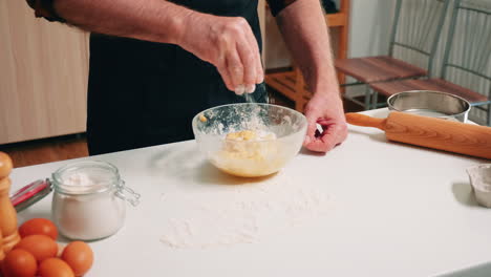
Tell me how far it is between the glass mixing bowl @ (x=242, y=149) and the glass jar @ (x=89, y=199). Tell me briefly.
Around 0.31 meters, point to point.
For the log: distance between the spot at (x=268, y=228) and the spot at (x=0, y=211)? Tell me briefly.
0.41 meters or so.
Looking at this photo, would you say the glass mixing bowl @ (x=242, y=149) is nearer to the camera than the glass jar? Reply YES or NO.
NO
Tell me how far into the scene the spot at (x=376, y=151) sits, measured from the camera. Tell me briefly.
Roughly 1.58 meters from the viewpoint.
